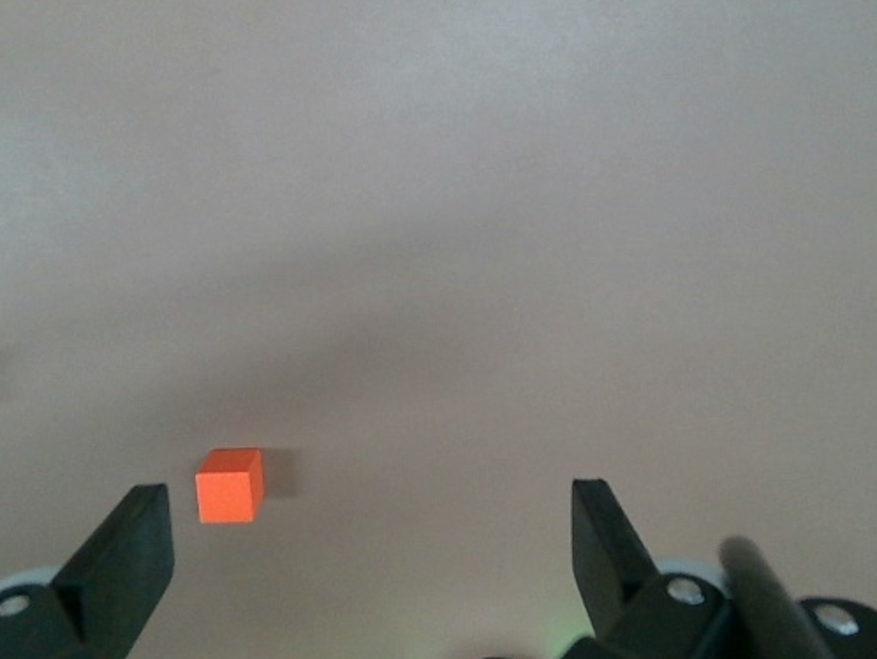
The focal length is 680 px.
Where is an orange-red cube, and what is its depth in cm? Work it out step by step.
Position in the image: (229, 478)
Edges: (229, 450), (229, 522)
Size in the image = 522 − 450 = 72 px
Real size ≈ 6.5 cm
Depth = focal length × real size / size in the image = 680 × 6.5 / 72 = 61.4 cm
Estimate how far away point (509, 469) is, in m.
0.662
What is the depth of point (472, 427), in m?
0.655
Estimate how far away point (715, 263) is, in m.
0.624
